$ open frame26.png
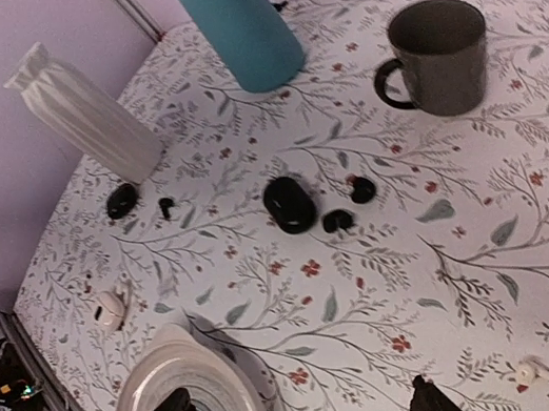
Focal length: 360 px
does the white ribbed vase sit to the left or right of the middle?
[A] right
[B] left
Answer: [B]
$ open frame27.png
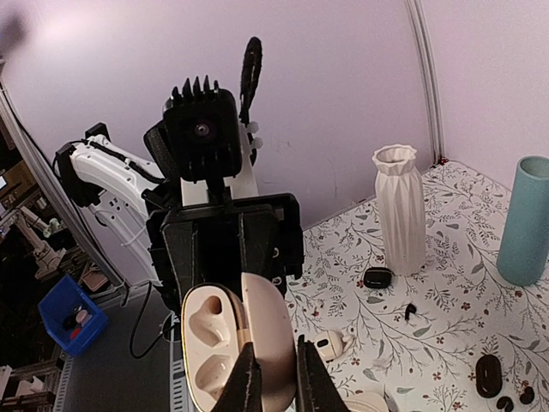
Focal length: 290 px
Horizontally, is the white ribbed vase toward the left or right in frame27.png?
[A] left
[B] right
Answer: [B]
